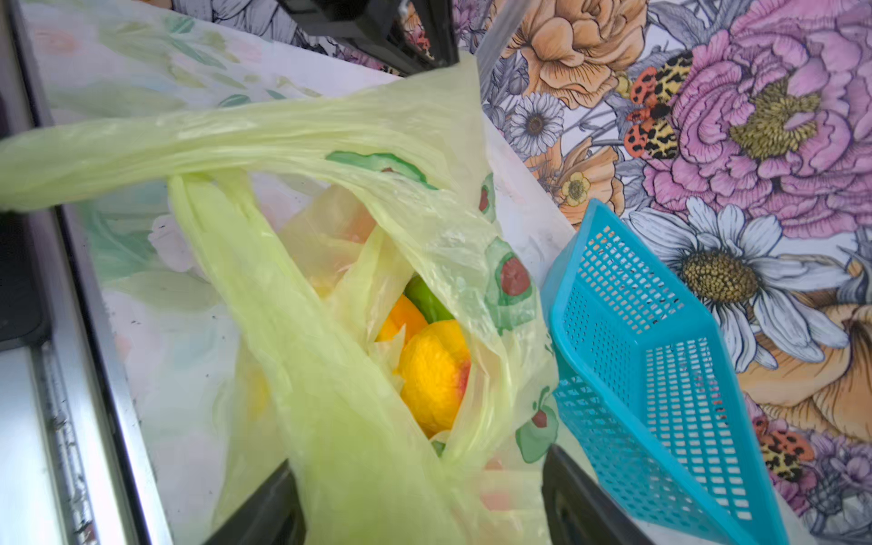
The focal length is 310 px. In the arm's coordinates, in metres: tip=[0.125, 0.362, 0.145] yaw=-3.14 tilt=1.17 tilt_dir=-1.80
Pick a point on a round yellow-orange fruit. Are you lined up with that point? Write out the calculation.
Round yellow-orange fruit: at (434, 358)
Spot straight below the gripper: (317, 499)
Error right in the picture ≈ 0.035 m
Error up in the picture ≈ 0.061 m
Picture right, in the arm's axes = (cos(yaw), sin(yaw)) = (cos(-3.14), sin(-3.14)) = (-1.000, -0.002)
Picture up, in the arm's axes = (-sin(yaw), cos(yaw)) = (0.002, -1.000)
Move = error right × picture right + error up × picture up = 0.035 × (-1.000, -0.002) + 0.061 × (0.002, -1.000) = (-0.035, -0.061) m
Target = tip + move = (0.125, 0.362) + (-0.035, -0.061) = (0.090, 0.301) m
Distance to move = √((-0.035)² + (-0.061)²) = 0.070 m
Lined up (within 0.02 m)? 0.070 ≥ 0.02, so no
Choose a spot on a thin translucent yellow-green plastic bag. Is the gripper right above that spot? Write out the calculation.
Thin translucent yellow-green plastic bag: at (431, 121)
Spot straight below the gripper: (317, 499)
Error right in the picture ≈ -0.006 m, ignoring height (the point only appears right of the landing spot because of the viewpoint)
Error up in the picture ≈ 0.156 m
Picture right, in the arm's axes = (cos(yaw), sin(yaw)) = (cos(-3.14), sin(-3.14)) = (-1.000, -0.002)
Picture up, in the arm's axes = (-sin(yaw), cos(yaw)) = (0.002, -1.000)
Move = error right × picture right + error up × picture up = -0.006 × (-1.000, -0.002) + 0.156 × (0.002, -1.000) = (0.006, -0.156) m
Target = tip + move = (0.125, 0.362) + (0.006, -0.156) = (0.131, 0.206) m
Distance to move = √(0.006² + (-0.156)²) = 0.156 m
Lined up (within 0.02 m)? 0.156 ≥ 0.02, so no
